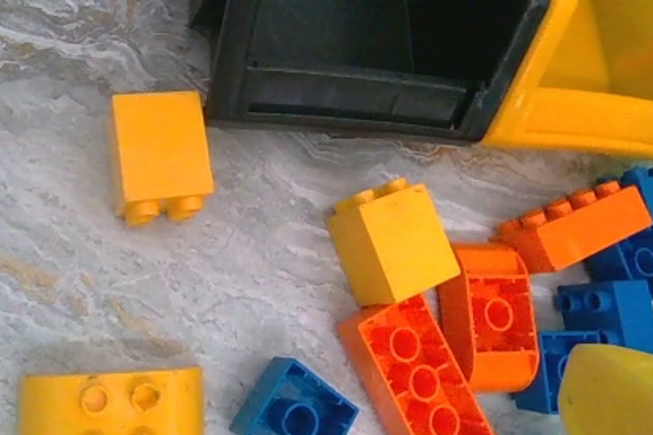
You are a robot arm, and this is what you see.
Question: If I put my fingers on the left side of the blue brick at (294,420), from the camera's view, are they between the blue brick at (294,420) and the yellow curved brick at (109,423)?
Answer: yes

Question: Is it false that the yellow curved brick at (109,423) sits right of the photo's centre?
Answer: yes

